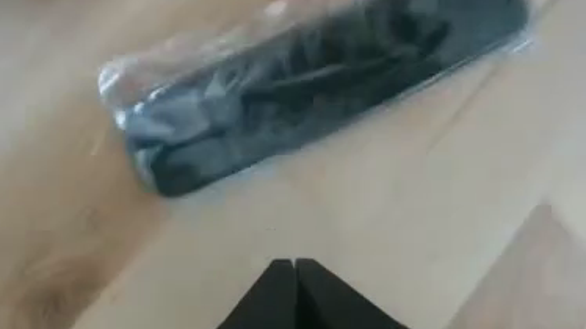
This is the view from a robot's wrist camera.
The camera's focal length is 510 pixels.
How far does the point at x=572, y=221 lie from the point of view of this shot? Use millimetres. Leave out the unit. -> 178
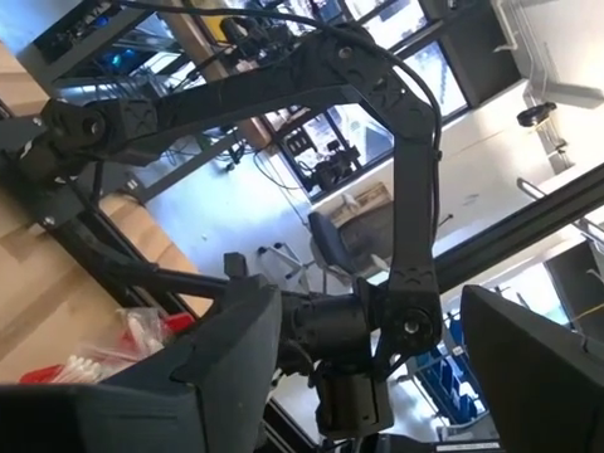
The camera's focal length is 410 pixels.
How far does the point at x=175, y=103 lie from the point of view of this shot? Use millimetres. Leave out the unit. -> 437
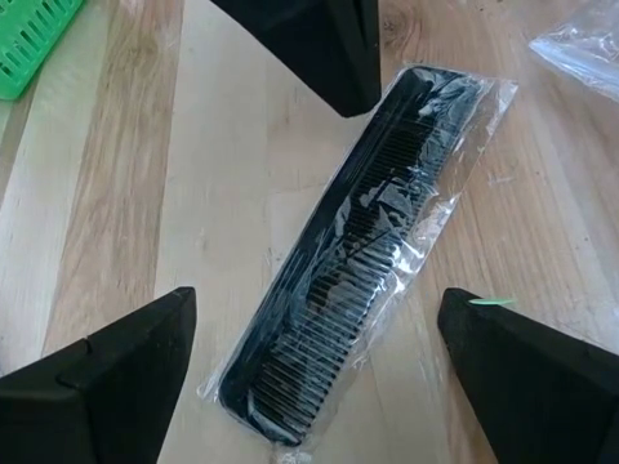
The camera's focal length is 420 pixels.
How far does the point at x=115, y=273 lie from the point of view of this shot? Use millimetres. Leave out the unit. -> 150
